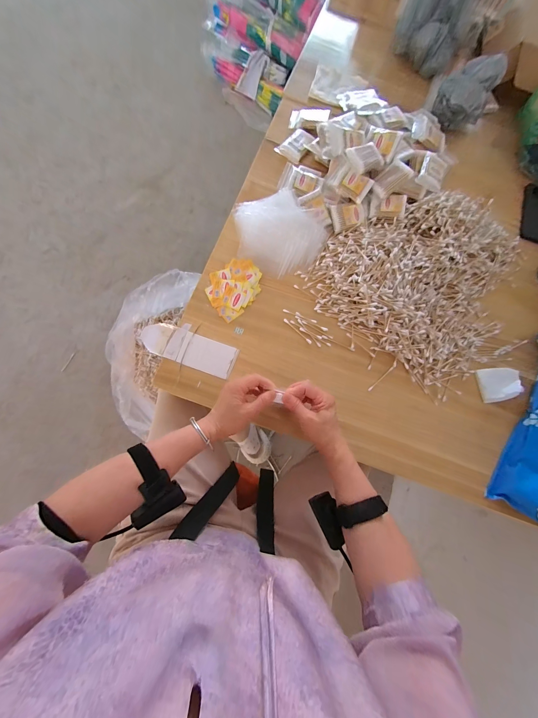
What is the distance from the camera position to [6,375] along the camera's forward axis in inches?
43.04

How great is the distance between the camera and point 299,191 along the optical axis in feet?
1.786

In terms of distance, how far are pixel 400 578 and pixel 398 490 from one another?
2.102 ft

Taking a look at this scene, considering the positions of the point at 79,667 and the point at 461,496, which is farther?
the point at 461,496

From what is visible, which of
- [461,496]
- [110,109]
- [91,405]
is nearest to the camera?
[461,496]

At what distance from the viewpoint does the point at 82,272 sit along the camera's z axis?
3.669ft

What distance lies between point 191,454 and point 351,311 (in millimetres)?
386

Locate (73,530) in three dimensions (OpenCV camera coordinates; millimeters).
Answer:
(-207, 181, 271)

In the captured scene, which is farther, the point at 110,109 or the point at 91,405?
the point at 110,109

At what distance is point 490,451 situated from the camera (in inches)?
18.17

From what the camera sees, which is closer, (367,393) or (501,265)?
(367,393)

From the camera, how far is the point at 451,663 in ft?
0.756

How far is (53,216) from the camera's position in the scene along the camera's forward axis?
121.8 cm

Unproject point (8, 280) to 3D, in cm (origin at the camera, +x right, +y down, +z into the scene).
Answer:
(-114.0, -34.4, 112.2)

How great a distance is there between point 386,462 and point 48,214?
5.616 feet

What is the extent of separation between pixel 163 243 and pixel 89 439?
0.875m

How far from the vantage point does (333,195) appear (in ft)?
1.851

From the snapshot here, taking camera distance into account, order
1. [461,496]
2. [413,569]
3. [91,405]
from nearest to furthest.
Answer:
1. [413,569]
2. [461,496]
3. [91,405]

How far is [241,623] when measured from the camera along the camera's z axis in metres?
0.210

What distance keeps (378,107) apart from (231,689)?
0.912 meters

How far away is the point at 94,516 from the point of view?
0.284 metres

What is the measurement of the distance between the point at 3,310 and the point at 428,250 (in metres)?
1.571

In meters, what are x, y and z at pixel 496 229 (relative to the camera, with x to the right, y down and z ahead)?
(0.483, -0.276, 0.544)
